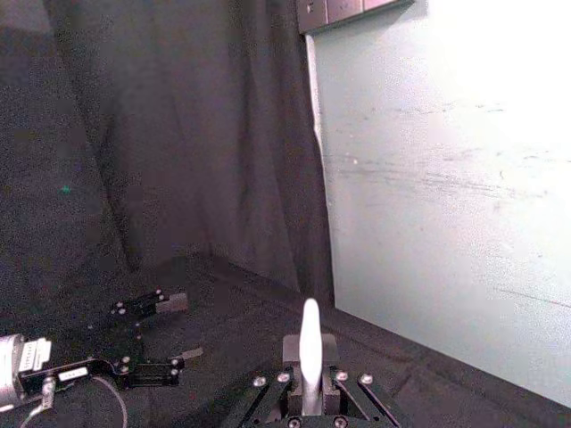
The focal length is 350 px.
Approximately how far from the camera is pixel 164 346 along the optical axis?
52.3cm

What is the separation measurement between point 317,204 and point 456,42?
45.0 centimetres

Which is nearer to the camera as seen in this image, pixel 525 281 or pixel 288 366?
pixel 288 366

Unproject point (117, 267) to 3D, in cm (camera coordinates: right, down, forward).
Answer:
(-37.0, 11.8, 77.2)

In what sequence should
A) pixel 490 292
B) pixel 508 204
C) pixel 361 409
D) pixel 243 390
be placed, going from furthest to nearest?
pixel 490 292
pixel 508 204
pixel 243 390
pixel 361 409

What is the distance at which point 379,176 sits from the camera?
79.2 cm

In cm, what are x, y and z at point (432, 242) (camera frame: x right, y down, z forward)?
(31.1, 5.8, 74.0)

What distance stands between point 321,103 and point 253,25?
233 mm

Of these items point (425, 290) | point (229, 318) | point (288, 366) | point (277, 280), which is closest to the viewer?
point (288, 366)

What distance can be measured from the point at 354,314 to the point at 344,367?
54.7cm

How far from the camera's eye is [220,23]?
0.75 meters

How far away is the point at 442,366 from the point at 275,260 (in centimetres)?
57.5

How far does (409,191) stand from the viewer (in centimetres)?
74.7

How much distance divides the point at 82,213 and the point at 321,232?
1.786 feet

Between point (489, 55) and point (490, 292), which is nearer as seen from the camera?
point (489, 55)

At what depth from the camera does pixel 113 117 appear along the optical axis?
699mm

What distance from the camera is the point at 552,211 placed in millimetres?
570

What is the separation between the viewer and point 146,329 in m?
0.57

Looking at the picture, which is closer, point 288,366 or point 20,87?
point 288,366

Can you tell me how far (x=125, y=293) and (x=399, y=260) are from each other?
23.45 inches

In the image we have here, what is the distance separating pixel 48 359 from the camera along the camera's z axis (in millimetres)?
310

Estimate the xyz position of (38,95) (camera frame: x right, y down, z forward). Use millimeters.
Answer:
(-434, -209, 612)

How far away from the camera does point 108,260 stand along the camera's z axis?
0.75 m
